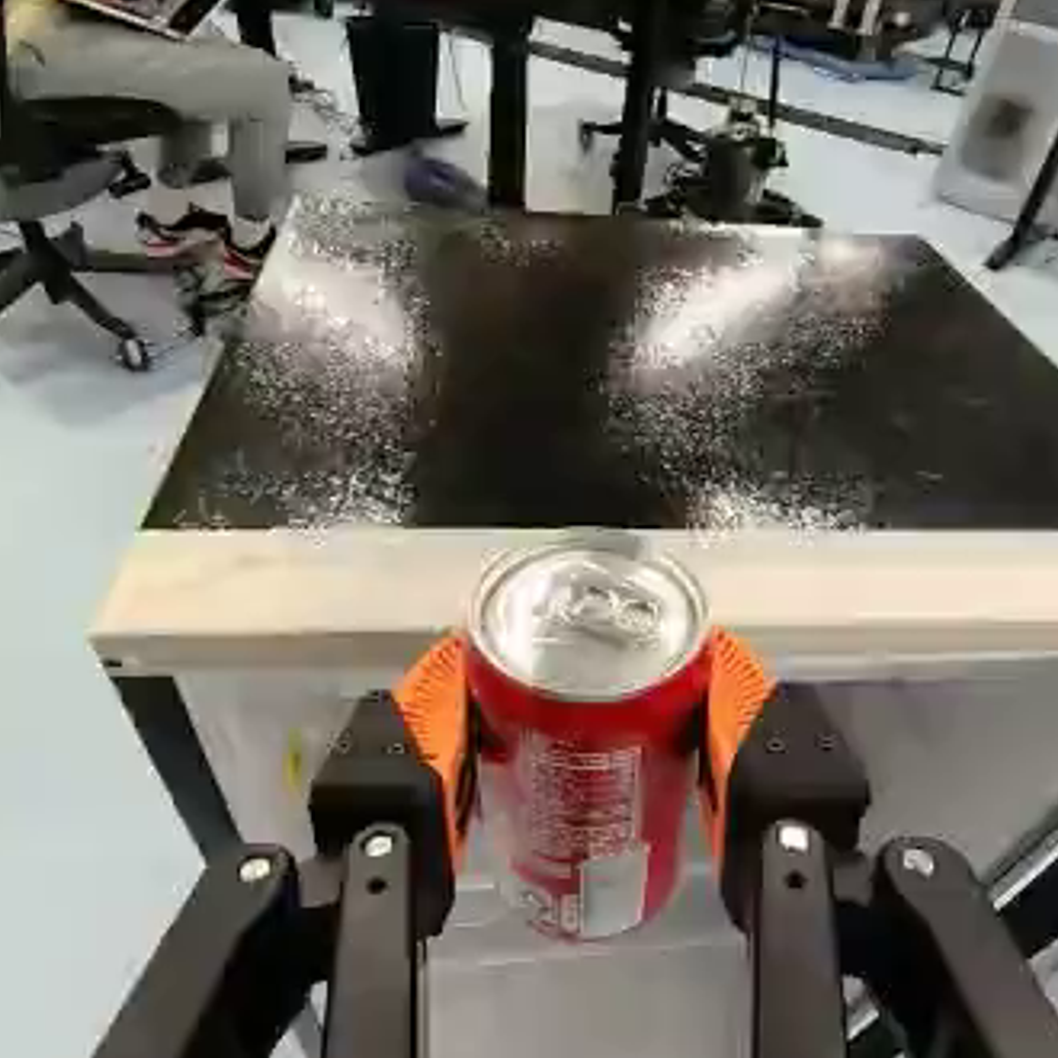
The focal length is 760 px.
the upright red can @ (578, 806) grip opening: 0.046 m
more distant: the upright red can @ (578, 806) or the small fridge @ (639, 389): The small fridge
